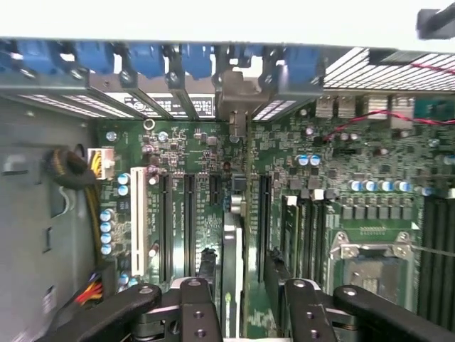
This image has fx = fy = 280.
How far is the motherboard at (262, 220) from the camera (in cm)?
23.5
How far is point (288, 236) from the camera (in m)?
0.23
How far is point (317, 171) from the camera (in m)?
0.23
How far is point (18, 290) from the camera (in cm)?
14.8
